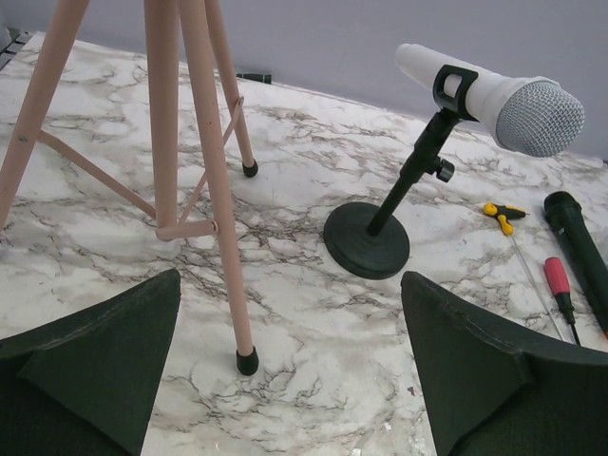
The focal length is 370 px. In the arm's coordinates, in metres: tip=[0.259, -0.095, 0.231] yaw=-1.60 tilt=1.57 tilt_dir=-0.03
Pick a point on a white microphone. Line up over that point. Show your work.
White microphone: pixel (530, 116)
Going straight down, the gripper lands at: (227, 416)
Error right in the picture ≈ 0.142 m
Error up in the picture ≈ 0.122 m
Picture right, in the arm's axes = (cos(yaw), sin(yaw)) = (cos(-1.60), sin(-1.60)) = (-0.029, -1.000)
Picture up, in the arm's axes = (-sin(yaw), cos(yaw)) = (1.000, -0.029)
Move = error right · picture right + error up · picture up = 0.142 · (-0.029, -1.000) + 0.122 · (1.000, -0.029) = (0.118, -0.146) m
New position = tip + move = (0.259, -0.095) + (0.118, -0.146) = (0.377, -0.241) m
Length of the move = √(0.118² + (-0.146)²) = 0.188 m
Lined up before moving (within 0.02 m)? 0.188 ≥ 0.02, so no
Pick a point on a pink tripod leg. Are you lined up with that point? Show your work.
Pink tripod leg: pixel (68, 14)
Going straight down, the gripper lands at: (227, 416)
Error right in the picture ≈ -0.132 m
Error up in the picture ≈ 0.141 m
Picture right, in the arm's axes = (cos(yaw), sin(yaw)) = (cos(-1.60), sin(-1.60)) = (-0.029, -1.000)
Picture up, in the arm's axes = (-sin(yaw), cos(yaw)) = (1.000, -0.029)
Move = error right · picture right + error up · picture up = -0.132 · (-0.029, -1.000) + 0.141 · (1.000, -0.029) = (0.145, 0.128) m
New position = tip + move = (0.259, -0.095) + (0.145, 0.128) = (0.404, 0.033) m
Length of the move = √(0.145² + 0.128²) = 0.193 m
Lined up (within 0.02 m)? 0.193 ≥ 0.02, so no
